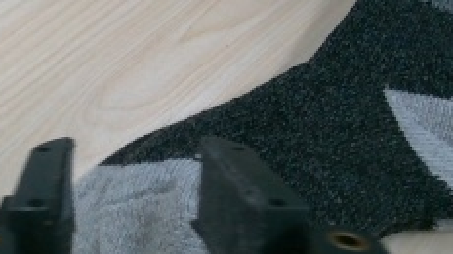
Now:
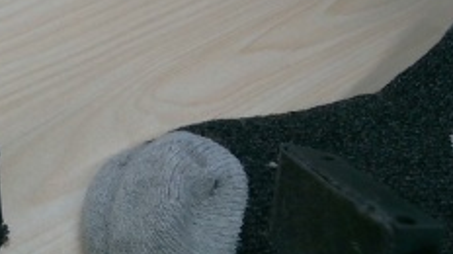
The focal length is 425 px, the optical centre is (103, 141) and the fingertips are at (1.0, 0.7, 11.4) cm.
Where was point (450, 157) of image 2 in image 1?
[386, 112]
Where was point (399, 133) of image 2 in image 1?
[338, 98]
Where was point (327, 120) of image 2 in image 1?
[269, 101]
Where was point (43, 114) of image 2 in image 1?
[0, 145]
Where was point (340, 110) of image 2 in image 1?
[279, 87]
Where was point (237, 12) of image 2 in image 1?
[171, 0]
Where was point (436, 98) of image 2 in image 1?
[365, 54]
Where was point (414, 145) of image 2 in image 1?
[354, 107]
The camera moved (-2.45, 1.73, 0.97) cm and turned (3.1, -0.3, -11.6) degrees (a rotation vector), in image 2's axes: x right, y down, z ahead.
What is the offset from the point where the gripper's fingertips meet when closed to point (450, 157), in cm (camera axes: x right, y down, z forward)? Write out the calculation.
Same point in image 1: (386, 112)
Lens distortion: small
Corrected for the turn = (386, 112) rotated by (-3.1, 0.3, 11.6) degrees = (387, 193)
Disparity in x = 387 - 450 = -63 px
Pixels from centre = 387 - 103 = 284 px
Depth = (focal length * move right - pixels from centre * move ahead) / disparity = (425 * (-2.45) - 284 * 0.97) / (-63) = (-1041.25 - 275.48) / (-63) = -1316.73 / (-63) = 20.9 cm
Right of the camera: about 17.2 cm
Down from the camera: about 0.8 cm
From the fingertips = (right, down, depth) - fingertips = (17.2, 0.8, 20.9) - (1.0, 0.7, 11.4) = (16.2, 0.1, 9.5) cm
Between the fingers? no
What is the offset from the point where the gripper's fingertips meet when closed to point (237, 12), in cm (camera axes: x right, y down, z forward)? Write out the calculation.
Same point in image 1: (171, 0)
Lens distortion: small
Corrected for the turn = (171, 0) rotated by (-3.1, 0.3, 11.6) degrees = (197, 41)
Disparity in x = 197 - 237 = -40 px
Pixels from centre = 197 - 103 = 94 px
Depth = (focal length * move right - pixels from centre * move ahead) / disparity = (425 * (-2.45) - 94 * 0.97) / (-40) = (-1041.25 - 91.18) / (-40) = -1132.43 / (-40) = 28.3 cm
Right of the camera = (x - centre x) * depth / focal length = (237 - 103) * 28.3 / 425 = 8.9 cm
Down from the camera = (y - centre y) * depth / focal length = (12 - 141) * 28.3 / 425 = -8.6 cm
From the fingertips = (right, down, depth) - fingertips = (8.9, -8.6, 28.3) - (1.0, 0.7, 11.4) = (7.9, -9.3, 16.9) cm
Between the fingers? no
